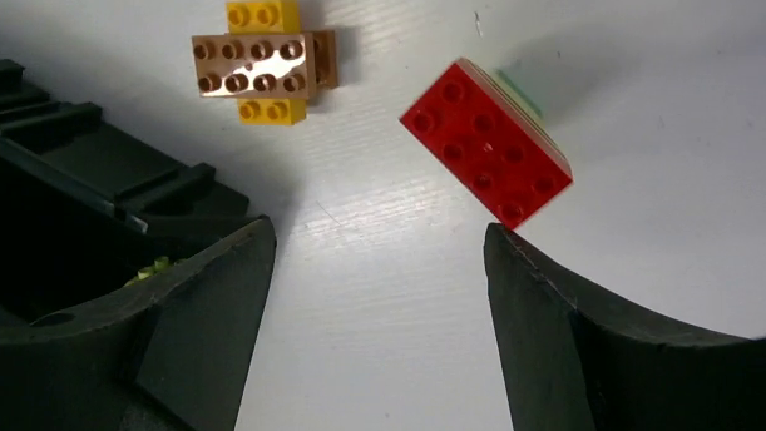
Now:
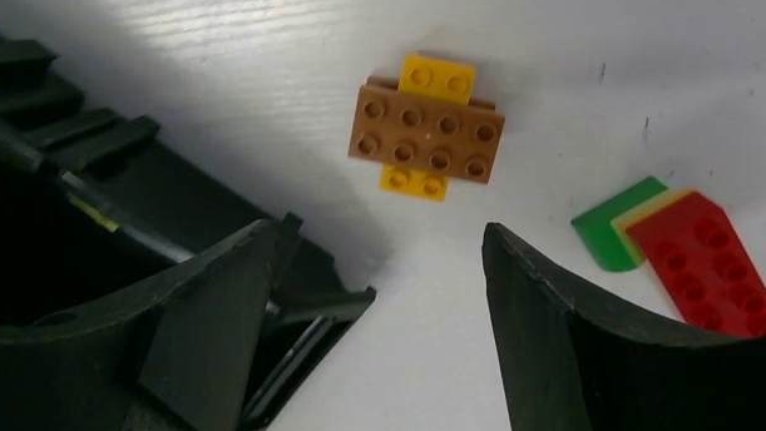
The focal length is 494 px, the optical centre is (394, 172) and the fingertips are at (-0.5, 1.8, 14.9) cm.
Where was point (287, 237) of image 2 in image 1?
[199, 182]
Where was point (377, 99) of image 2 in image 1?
[203, 42]
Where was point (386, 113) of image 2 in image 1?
[213, 52]
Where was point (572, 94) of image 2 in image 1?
[397, 6]
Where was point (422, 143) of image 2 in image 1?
[246, 72]
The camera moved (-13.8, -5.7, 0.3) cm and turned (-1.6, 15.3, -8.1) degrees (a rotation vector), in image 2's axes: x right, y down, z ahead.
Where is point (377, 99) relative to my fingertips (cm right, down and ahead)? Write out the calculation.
In image 1: (203, 42)
Lens distortion: small
Corrected for the turn = (203, 42) rotated by (1.6, -15.3, 8.1) degrees = (53, -34)
Shift in x = 53 - 377 = -324 px
Pixels from centre = 53 - 394 = -341 px
Depth = (focal length · move right - pixels from centre · move ahead) / shift = (494 · (-13.8) - (-341) · 0.3) / (-324) = (-6817.2 - (-102.3)) / (-324) = -6714.9 / (-324) = 20.7 cm
Right of the camera = (x - centre x) · depth / focal length = (377 - 394) · 20.7 / 494 = -0.7 cm
Down from the camera = (y - centre y) · depth / focal length = (99 - 172) · 20.7 / 494 = -3.1 cm
From the fingertips = (right, down, depth) - fingertips = (-0.7, -3.1, 20.7) - (-0.5, 1.8, 14.9) = (-0.2, -4.9, 5.8) cm
Between the fingers? no
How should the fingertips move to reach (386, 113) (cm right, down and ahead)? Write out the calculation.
In image 1: (213, 52)
Lens distortion: small
Corrected for the turn = (213, 52) rotated by (1.6, -15.3, 8.1) degrees = (65, -20)
Shift in x = 65 - 386 = -321 px
Pixels from centre = 65 - 394 = -329 px
Depth = (focal length · move right - pixels from centre · move ahead) / shift = (494 · (-13.8) - (-329) · 0.3) / (-321) = (-6817.2 - (-98.7)) / (-321) = -6718.5 / (-321) = 20.9 cm
Right of the camera = (x - centre x) · depth / focal length = (386 - 394) · 20.9 / 494 = -0.3 cm
Down from the camera = (y - centre y) · depth / focal length = (113 - 172) · 20.9 / 494 = -2.5 cm
From the fingertips = (right, down, depth) - fingertips = (-0.3, -2.5, 20.9) - (-0.5, 1.8, 14.9) = (0.2, -4.3, 6.0) cm
Between the fingers? no
